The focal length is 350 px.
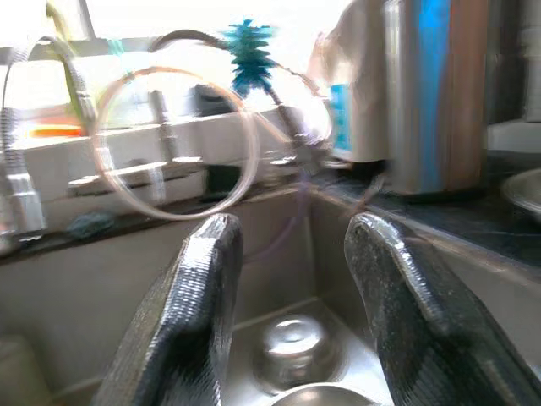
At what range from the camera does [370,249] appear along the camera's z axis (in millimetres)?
85

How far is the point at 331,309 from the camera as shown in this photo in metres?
0.589

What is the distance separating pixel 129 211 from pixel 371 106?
1.266 feet

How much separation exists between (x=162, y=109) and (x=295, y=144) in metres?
0.210

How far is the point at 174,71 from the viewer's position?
478 millimetres

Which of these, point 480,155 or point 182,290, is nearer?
point 182,290

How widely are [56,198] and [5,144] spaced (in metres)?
0.211

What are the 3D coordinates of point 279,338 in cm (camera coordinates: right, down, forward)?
(1.1, 20.0, 50.8)

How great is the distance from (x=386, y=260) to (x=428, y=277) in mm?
11

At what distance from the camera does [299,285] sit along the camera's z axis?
24.58 inches

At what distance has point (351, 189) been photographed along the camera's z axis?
505 mm

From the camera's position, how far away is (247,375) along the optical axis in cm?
49.9

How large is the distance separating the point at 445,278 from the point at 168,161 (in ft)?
1.598

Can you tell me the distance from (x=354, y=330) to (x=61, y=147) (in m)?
0.515

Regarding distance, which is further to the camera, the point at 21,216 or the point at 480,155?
the point at 480,155

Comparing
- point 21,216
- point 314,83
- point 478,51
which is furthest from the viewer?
point 314,83

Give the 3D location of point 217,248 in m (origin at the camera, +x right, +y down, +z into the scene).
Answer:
(-0.012, 0.009, 0.072)

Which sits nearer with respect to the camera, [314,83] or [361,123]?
[361,123]

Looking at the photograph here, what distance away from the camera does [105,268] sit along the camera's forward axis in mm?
496

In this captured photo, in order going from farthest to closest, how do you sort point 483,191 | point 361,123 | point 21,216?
point 361,123 > point 483,191 > point 21,216

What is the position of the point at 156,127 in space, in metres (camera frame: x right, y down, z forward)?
(-0.169, -0.113, 0.496)

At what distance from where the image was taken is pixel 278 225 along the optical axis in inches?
22.83

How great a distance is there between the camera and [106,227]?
1.606 ft
